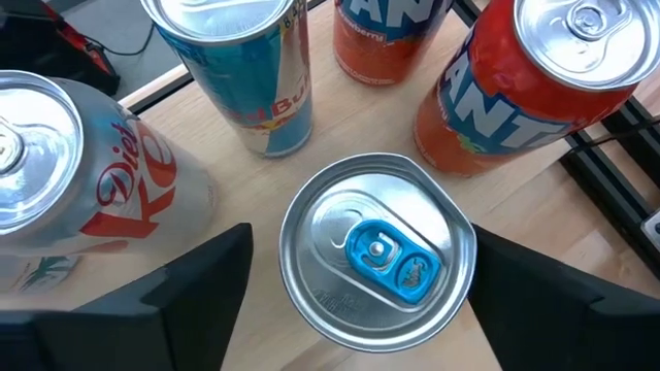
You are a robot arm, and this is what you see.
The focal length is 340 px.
range to the Diet Coke can at (62, 176) (centimeters): 10.1
range to the spot at pixel (644, 137) (centimeters): 26.3
range to the blue can at (242, 62) (centimeters): 11.0
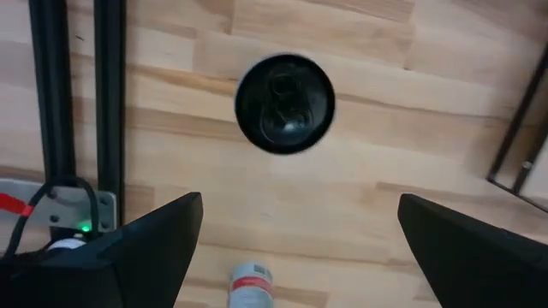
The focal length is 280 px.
range to the spot at pixel (262, 287) (centimeters): 33.1
range to the spot at pixel (416, 223) (centimeters): 9.6
range to the spot at pixel (488, 234) (centimeters): 7.1
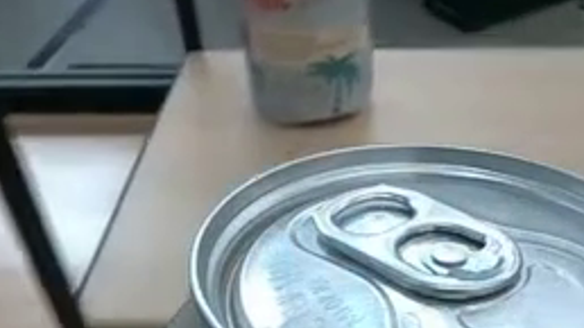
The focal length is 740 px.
range to the spot at pixel (112, 14) (centimeters): 274.6
range to the spot at pixel (456, 247) (centimeters): 7.9
range to the spot at pixel (12, 1) (centimeters): 289.3
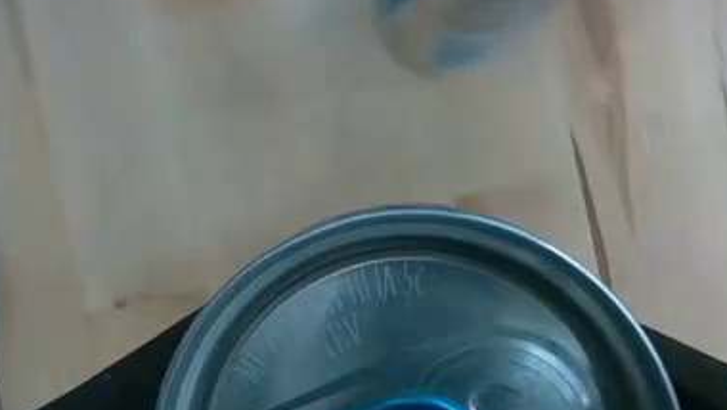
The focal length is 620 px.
range to the spot at pixel (718, 81) (centimeters): 21.4
range to the spot at pixel (389, 119) (centimeters): 21.0
range to the spot at pixel (58, 290) (centimeters): 20.6
